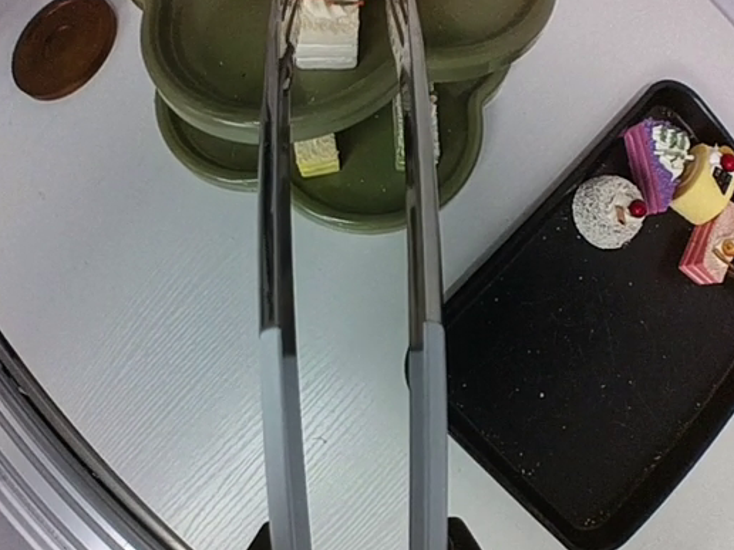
Would turning the camera right swing it away from or toward the pink cake at (704, 266)?
Answer: Toward
A cursor meant for the white cake at (327, 37) was placed on the pink cake at (704, 266) by mistake. Which direction, as seen in this photo, corrects it: left or right?
Answer: Left
Stretching a string straight from the camera to each, which of the pink cake at (704, 266) or the white cake at (327, 37) needs more string?
Answer: The pink cake
To focus on the pink cake at (704, 266) instead of the white cake at (327, 37), should a photographer set the lens farther or nearer?
Answer: Farther
